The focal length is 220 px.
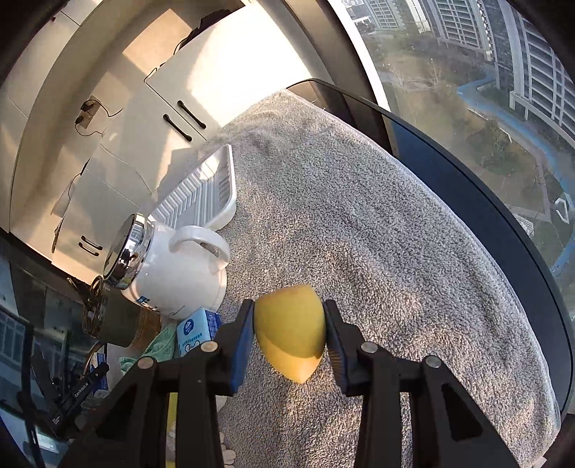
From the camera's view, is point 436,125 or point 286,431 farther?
point 436,125

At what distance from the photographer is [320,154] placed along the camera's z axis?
254 mm

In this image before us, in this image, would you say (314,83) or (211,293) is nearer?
(211,293)

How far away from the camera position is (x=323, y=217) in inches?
8.14

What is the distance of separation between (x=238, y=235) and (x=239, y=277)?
5.7 cm

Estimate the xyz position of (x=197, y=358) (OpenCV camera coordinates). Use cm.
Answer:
(-3.3, 3.9, 6.8)

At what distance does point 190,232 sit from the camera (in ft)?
0.575

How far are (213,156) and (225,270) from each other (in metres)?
0.242

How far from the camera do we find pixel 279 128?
0.344 metres

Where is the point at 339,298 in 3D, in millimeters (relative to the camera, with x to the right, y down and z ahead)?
(39, 37, 163)

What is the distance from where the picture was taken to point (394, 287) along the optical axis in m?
0.142

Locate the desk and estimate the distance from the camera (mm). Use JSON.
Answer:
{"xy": [377, 234], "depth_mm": 168}

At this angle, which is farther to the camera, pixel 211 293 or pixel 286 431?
pixel 211 293

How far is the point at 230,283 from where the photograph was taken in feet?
0.753

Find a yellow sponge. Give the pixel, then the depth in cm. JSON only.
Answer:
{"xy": [291, 338], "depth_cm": 8.9}

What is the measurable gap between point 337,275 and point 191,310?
0.474 feet

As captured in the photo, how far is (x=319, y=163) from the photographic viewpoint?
0.809 ft

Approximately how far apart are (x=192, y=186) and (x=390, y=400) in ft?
1.453

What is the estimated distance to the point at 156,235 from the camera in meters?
0.172
